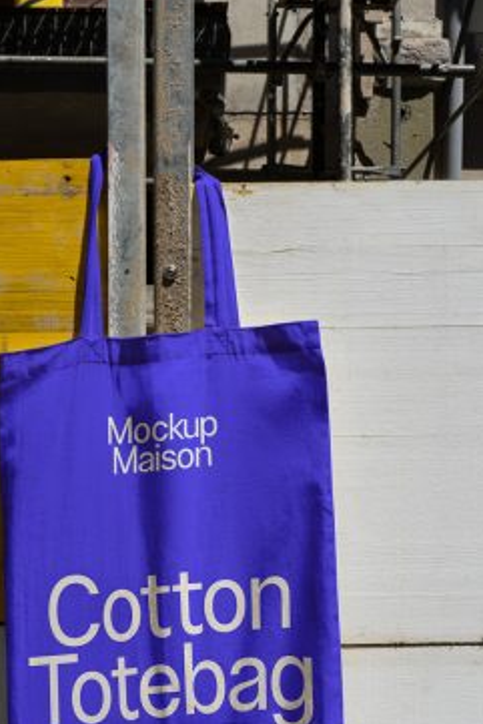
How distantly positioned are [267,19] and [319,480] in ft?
25.6

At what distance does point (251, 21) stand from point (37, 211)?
7.74 metres

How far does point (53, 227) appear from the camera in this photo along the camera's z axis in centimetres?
376

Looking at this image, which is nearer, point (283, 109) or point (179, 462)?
point (179, 462)

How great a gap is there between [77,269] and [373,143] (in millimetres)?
7827

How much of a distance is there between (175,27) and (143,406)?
94 cm

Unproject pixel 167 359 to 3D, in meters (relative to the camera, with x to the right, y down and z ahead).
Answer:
(-0.17, 0.00, 3.60)

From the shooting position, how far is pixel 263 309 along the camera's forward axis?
12.4 feet

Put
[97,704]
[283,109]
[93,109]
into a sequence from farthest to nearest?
[283,109] > [93,109] > [97,704]

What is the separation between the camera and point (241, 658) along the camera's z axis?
352cm

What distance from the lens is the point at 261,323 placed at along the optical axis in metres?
3.78

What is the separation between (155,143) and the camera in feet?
12.7

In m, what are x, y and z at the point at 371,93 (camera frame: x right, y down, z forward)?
(0.88, -1.82, 10.88)

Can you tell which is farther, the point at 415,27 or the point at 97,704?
the point at 415,27

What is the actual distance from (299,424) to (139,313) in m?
0.47

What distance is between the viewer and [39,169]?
149 inches

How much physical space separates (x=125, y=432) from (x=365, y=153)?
7.85m

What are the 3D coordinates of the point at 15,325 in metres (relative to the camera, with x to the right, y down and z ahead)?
(-0.54, -0.09, 3.72)

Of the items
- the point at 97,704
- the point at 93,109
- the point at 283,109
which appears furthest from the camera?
the point at 283,109

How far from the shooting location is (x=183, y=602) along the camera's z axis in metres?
3.53

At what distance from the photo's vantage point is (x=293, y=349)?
11.8 ft

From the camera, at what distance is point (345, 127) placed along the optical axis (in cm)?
569

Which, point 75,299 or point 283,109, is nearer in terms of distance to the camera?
point 75,299
